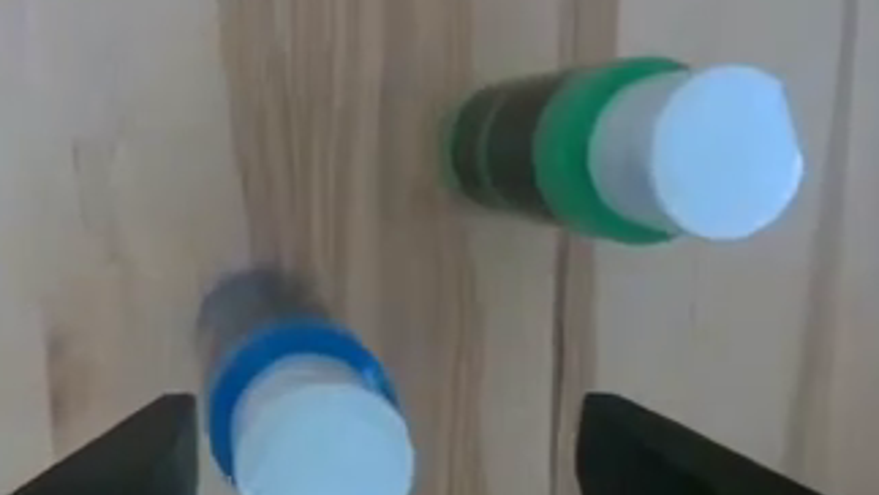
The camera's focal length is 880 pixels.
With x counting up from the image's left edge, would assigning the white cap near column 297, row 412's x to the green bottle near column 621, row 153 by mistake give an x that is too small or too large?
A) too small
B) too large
A
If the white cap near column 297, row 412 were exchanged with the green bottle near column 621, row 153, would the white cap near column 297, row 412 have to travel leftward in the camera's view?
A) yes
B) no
B
